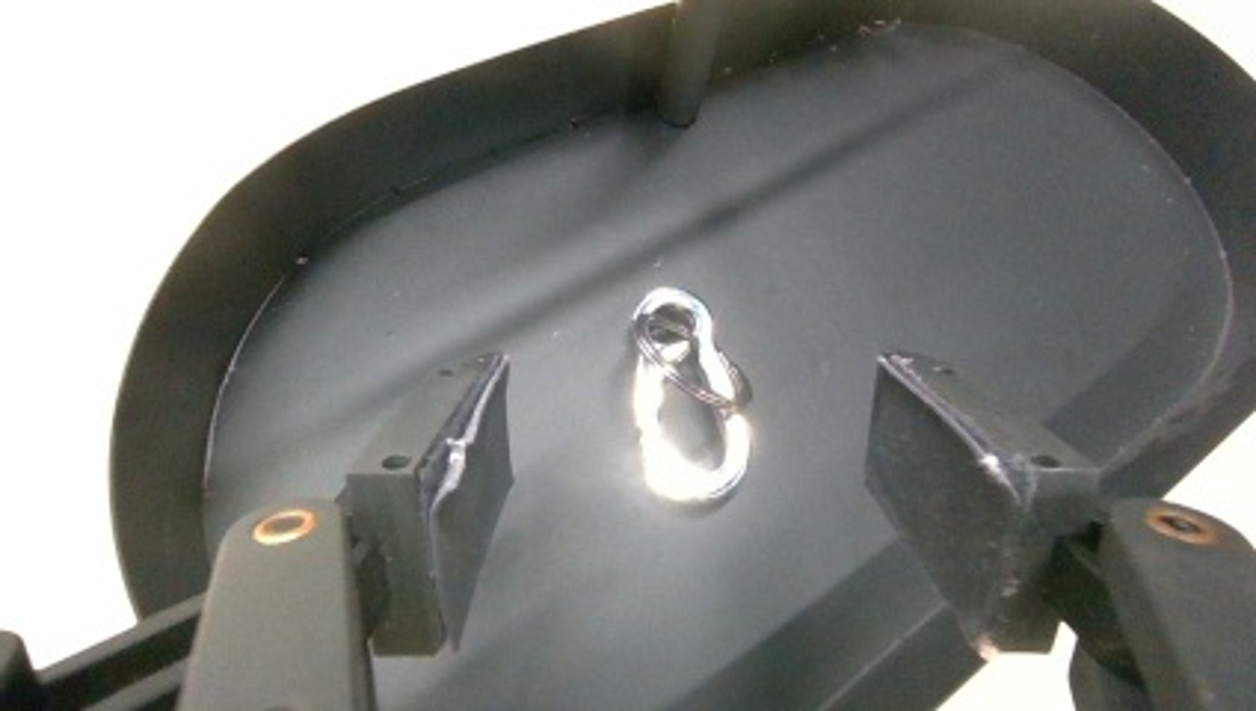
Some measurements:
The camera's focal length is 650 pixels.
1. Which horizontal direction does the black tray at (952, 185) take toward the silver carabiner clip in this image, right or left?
left
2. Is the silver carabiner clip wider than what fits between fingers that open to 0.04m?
no
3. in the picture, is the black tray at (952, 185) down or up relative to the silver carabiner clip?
up
